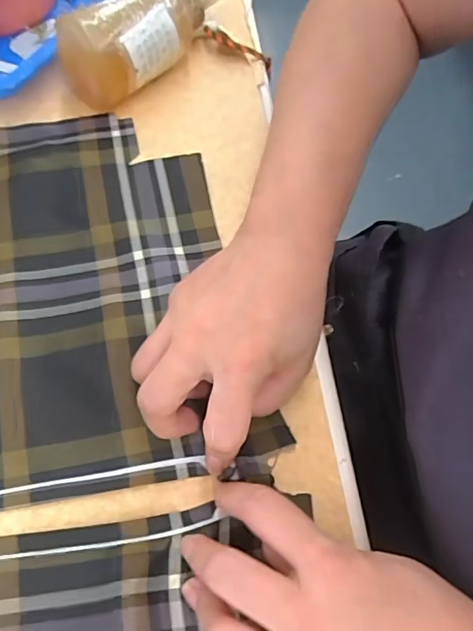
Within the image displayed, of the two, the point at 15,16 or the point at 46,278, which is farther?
the point at 15,16

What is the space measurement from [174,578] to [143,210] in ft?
0.75

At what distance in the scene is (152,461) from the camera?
0.890 ft

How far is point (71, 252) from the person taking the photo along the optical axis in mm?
326

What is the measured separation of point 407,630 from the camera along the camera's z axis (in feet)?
0.63

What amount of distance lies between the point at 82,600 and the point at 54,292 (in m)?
0.18

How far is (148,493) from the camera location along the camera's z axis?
26.5 cm

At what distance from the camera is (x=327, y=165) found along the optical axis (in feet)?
0.91

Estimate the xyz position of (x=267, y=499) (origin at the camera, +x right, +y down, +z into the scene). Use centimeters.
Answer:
(1.3, 8.2, 22.7)

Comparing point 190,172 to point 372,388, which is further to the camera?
point 190,172

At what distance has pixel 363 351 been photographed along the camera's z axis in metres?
0.34

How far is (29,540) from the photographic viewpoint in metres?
0.25

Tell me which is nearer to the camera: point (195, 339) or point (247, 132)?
point (195, 339)

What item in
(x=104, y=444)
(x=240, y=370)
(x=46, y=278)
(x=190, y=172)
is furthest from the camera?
(x=190, y=172)

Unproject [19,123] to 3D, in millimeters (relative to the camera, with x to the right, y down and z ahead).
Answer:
(-171, -152, 369)

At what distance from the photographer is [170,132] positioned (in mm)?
378

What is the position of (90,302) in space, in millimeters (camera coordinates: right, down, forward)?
(-95, -9, 309)

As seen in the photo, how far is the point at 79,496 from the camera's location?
260mm

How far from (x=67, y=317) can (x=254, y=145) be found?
191mm

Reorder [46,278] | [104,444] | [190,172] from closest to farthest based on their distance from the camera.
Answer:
[104,444], [46,278], [190,172]

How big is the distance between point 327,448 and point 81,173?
25.0cm

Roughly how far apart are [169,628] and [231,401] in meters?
0.12
